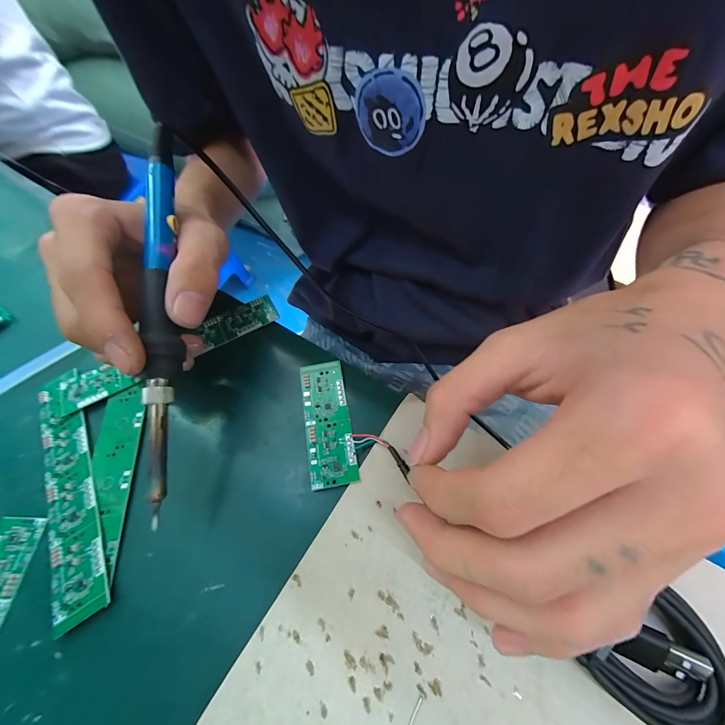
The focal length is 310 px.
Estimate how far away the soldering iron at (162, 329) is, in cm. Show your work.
Opposite edges: (159, 125), (154, 528)
True size parallel to the image plane ≈ 19.9 cm
Size in the image = √((159 - 154)² + (528 - 125)²) = 403 px
Distance from the camera = focal length × true size / size in the image = 310 × 19.9 / 403 = 15.3 cm
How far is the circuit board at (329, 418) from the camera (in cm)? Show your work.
Opposite edges: (318, 364), (336, 486)
True size parallel to the image plane ≈ 7.0 cm
Size in the image = √((336 - 318)² + (486 - 364)²) = 123 px
Distance from the camera = focal length × true size / size in the image = 310 × 7.0 / 123 = 17.6 cm
